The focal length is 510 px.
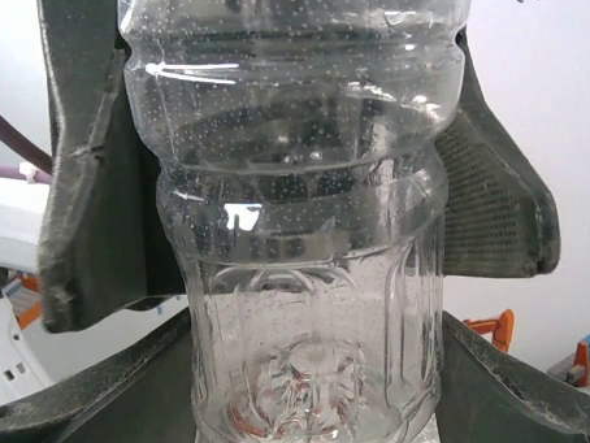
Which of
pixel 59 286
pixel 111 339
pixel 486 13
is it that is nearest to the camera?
pixel 59 286

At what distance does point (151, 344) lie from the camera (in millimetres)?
113

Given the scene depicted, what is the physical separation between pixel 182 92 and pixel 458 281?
67.9cm

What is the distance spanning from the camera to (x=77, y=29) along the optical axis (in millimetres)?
128

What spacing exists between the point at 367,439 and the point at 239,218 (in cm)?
5.4

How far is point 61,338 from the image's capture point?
2.376 feet

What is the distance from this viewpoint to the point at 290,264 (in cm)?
9.8

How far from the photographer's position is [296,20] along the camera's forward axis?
0.091 meters

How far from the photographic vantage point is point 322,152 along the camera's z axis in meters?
0.095

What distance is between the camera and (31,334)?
726 millimetres

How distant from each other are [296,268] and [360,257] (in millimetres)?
13

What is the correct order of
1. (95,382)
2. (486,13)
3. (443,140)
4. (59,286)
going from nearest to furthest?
(59,286) → (95,382) → (443,140) → (486,13)

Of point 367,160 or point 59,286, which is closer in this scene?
point 59,286

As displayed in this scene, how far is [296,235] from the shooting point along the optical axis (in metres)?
0.097

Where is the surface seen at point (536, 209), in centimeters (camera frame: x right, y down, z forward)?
(4.0, -0.2, 8.2)

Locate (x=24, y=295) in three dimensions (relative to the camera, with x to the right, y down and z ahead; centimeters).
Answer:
(-37.6, 10.4, 72.4)

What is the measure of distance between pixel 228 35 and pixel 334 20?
19mm

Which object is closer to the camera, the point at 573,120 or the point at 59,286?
the point at 59,286

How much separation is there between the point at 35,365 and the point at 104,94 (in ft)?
1.273

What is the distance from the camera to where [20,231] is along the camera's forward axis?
31.2 cm

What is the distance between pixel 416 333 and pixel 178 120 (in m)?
0.066

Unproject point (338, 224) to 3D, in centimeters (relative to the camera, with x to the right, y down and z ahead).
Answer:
(0.8, 0.1, 9.8)

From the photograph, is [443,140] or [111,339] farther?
[111,339]
